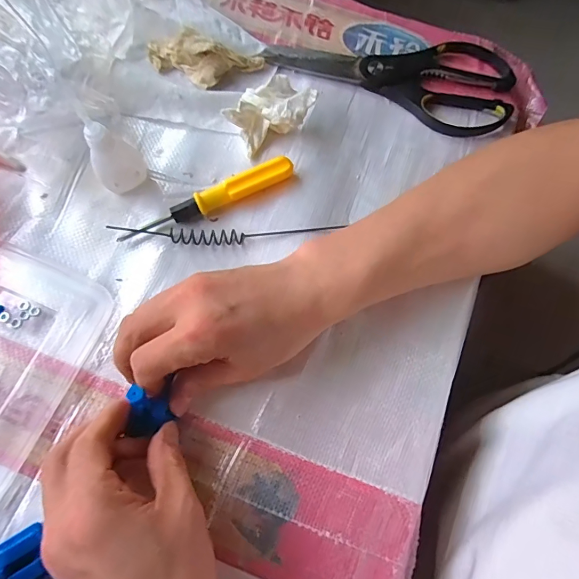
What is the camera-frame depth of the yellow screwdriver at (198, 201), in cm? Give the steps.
Opposite edges: (118, 239), (293, 164)
Physical size across the line of sight ≈ 14.8 cm
Size in the image = √((293 - 118)² + (239 - 164)²) = 190 px
Focal length ≈ 410 px
Distance = focal length × physical size / size in the image = 410 × 14.8 / 190 = 31.9 cm
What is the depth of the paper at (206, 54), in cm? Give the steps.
Opposite edges: (148, 45), (264, 63)
Physical size across the line of sight ≈ 10.1 cm
Size in the image = √((264 - 148)² + (63 - 45)²) = 117 px
Distance = focal length × physical size / size in the image = 410 × 10.1 / 117 = 35.4 cm
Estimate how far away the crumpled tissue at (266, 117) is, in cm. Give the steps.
Opposite edges: (241, 136), (316, 89)
Physical size across the line of sight ≈ 7.1 cm
Size in the image = √((316 - 241)² + (136 - 89)²) = 89 px
Distance = focal length × physical size / size in the image = 410 × 7.1 / 89 = 32.7 cm
